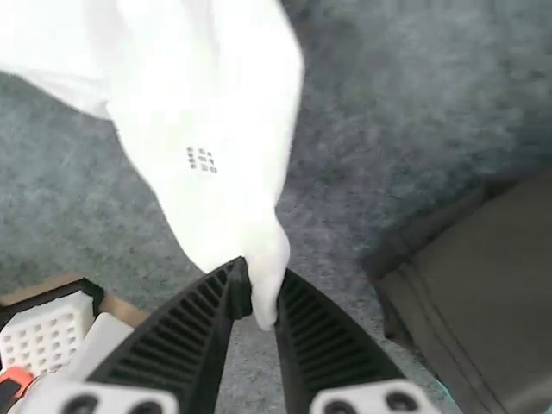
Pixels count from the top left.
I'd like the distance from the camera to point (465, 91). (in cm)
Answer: About 19.6 centimeters.
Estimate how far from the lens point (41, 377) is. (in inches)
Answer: 9.3 inches from the camera.
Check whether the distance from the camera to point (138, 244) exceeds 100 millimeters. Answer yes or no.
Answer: Yes
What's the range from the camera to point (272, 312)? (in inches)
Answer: Maybe 4.6 inches.
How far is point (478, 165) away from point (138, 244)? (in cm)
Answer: They're about 19.5 centimeters apart.
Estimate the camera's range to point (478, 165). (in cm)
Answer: Point (478, 165) sits about 21.2 centimeters away.
